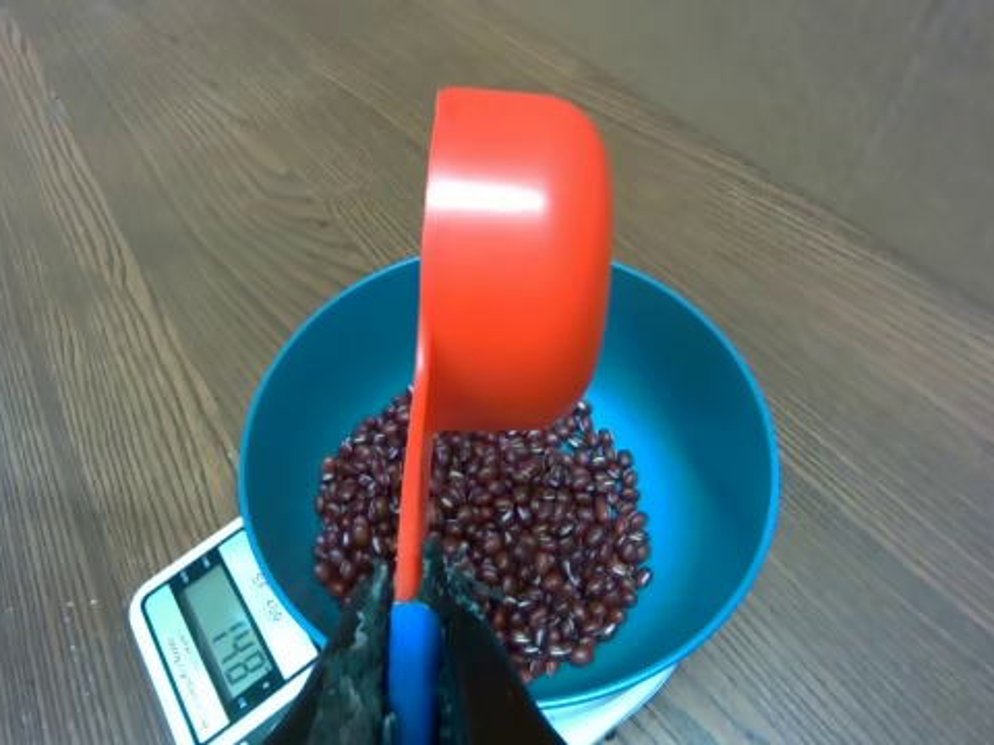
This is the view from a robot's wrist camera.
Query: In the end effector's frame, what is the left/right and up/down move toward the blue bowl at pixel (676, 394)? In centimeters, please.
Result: 9.0cm to the right and 4.2cm down
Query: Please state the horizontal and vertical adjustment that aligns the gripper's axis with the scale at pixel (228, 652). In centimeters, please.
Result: 8.2cm to the left and 14.1cm down
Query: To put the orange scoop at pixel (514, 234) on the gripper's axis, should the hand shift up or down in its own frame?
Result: up
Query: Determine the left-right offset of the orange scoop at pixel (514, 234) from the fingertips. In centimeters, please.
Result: 1.2cm to the right
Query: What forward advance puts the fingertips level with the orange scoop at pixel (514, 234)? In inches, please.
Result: 1.1in
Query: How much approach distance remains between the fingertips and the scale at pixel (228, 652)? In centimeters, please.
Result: 12.2cm
